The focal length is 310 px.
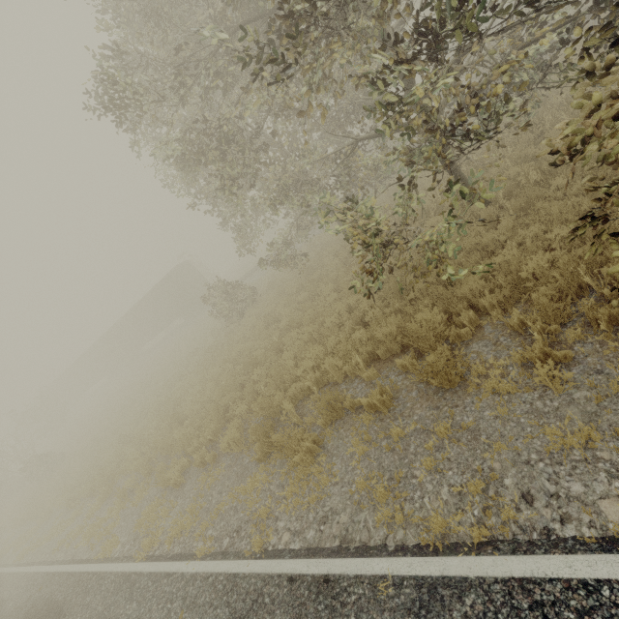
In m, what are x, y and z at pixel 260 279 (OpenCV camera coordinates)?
(-3.95, -2.46, 25.02)

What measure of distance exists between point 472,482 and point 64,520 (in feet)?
52.6

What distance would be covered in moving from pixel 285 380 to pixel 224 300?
403 inches

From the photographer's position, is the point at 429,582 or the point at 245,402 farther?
the point at 245,402

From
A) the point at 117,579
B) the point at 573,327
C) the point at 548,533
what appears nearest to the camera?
the point at 548,533

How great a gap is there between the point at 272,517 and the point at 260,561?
0.73 meters

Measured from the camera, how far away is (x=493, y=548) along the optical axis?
3.00 meters

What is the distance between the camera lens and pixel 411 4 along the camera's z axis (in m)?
3.58

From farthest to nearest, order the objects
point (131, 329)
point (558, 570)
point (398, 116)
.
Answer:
1. point (131, 329)
2. point (398, 116)
3. point (558, 570)

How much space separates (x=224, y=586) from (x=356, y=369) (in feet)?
14.1

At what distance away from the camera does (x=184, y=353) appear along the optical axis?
2150cm

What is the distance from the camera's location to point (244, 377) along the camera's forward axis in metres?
11.1

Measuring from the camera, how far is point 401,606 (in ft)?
10.1

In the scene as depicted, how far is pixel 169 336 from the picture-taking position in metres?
34.8

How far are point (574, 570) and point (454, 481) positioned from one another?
53.1 inches

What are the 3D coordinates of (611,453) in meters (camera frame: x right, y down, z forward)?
(2.97, 1.41, 3.04)

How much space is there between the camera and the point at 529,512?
122 inches

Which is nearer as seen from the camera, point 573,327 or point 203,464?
point 573,327

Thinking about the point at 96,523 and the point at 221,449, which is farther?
the point at 96,523

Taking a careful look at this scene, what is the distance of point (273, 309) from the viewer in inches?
590

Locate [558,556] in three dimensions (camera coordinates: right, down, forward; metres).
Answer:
(2.13, 2.12, 2.65)

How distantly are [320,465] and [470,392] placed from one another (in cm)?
277

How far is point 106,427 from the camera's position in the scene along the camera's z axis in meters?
21.4
